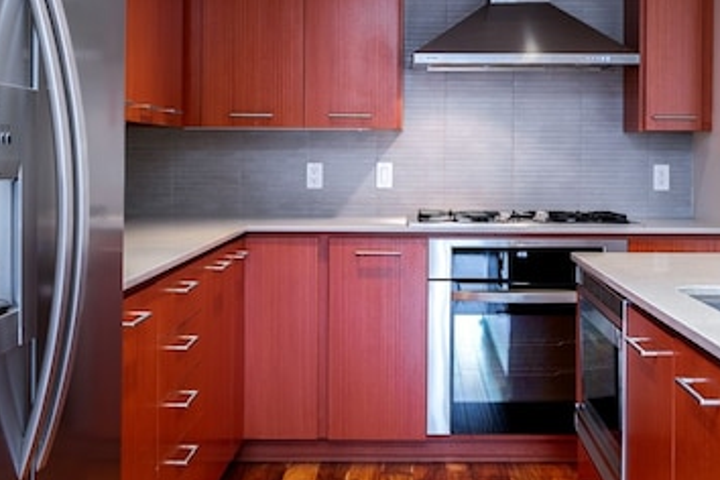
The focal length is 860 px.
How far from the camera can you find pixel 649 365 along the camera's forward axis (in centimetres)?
176

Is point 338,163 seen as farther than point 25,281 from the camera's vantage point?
Yes

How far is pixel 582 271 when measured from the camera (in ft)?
7.95

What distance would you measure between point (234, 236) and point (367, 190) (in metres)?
0.93

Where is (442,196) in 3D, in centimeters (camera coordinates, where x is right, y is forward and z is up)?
(38, 396, 20)

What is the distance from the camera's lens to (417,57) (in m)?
3.50

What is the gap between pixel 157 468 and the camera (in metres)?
2.25

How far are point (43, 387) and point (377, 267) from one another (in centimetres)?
217

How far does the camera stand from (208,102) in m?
3.64

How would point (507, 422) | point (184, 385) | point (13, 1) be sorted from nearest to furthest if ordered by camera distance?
point (13, 1), point (184, 385), point (507, 422)

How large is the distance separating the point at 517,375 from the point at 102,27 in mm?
2292

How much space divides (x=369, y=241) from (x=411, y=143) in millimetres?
717

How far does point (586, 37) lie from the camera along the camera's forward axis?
3.51 m

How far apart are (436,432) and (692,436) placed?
2041 millimetres

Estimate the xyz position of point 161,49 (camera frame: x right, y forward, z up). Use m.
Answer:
(-0.74, 3.23, 0.71)

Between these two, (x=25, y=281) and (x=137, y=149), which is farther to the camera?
(x=137, y=149)

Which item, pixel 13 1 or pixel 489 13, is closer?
pixel 13 1

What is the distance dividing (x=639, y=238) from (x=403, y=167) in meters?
1.14

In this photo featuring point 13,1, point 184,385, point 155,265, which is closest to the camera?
point 13,1

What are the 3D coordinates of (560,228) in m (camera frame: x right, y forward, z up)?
(0.79, 3.35, 0.04)

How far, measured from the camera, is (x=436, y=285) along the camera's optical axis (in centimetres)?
341

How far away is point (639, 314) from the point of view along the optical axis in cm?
184

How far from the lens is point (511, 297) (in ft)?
11.0
